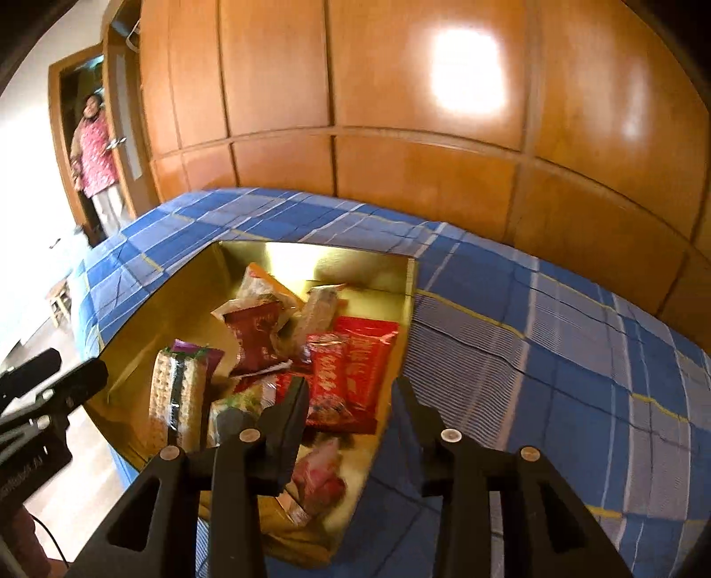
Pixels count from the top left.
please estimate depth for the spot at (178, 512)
4.3 centimeters
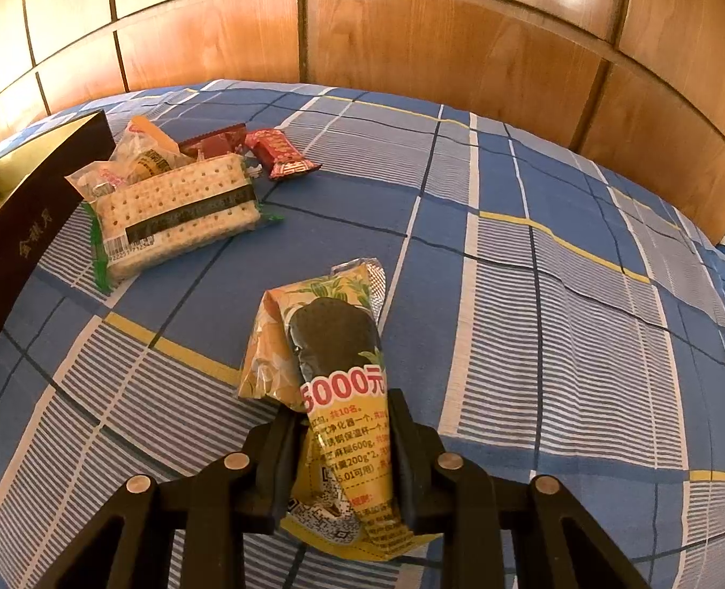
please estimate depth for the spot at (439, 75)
34.9 centimeters
